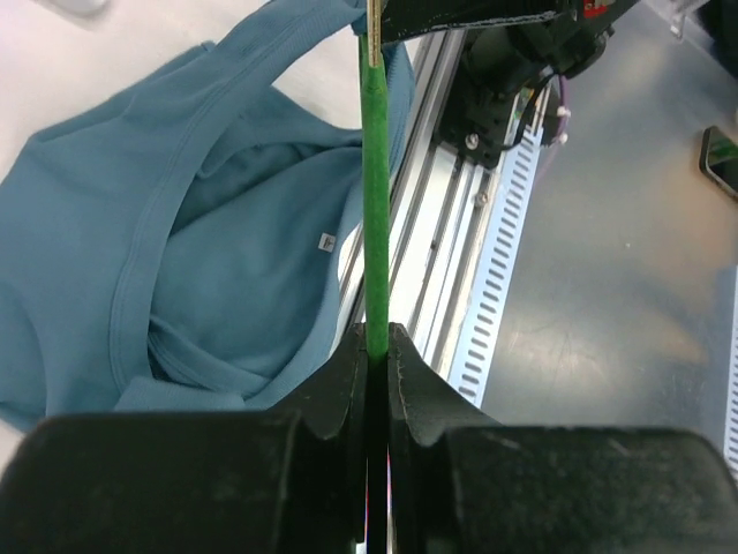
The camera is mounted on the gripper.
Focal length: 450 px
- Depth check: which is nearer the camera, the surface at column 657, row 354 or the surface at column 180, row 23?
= surface at column 180, row 23
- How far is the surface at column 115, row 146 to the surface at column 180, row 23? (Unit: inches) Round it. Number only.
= 5
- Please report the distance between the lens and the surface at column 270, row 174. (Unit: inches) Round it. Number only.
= 12
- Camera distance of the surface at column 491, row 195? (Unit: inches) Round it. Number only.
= 17
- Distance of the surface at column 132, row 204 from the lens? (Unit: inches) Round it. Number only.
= 10
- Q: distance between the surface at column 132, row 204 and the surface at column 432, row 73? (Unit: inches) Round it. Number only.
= 12
